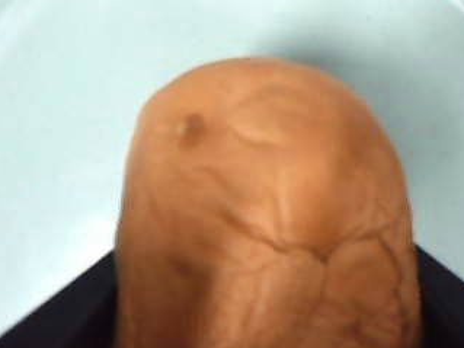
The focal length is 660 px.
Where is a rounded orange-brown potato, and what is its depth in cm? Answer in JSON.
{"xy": [268, 334], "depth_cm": 8.7}
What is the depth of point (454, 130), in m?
0.151
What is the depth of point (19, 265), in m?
0.156
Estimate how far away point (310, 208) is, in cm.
9.2
